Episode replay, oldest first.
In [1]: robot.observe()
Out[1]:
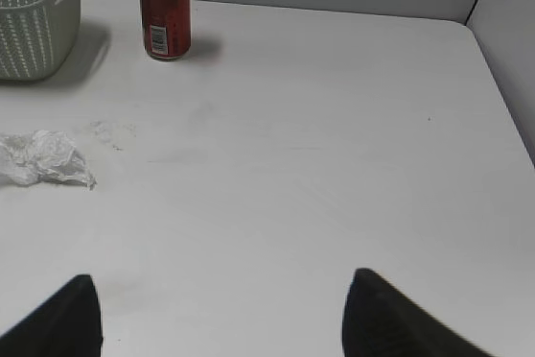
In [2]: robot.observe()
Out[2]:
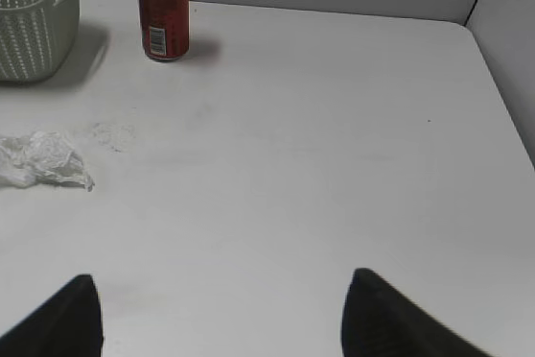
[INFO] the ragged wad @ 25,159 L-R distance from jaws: Left 17.3 cm.
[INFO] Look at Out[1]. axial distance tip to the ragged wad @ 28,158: 31.0 cm.
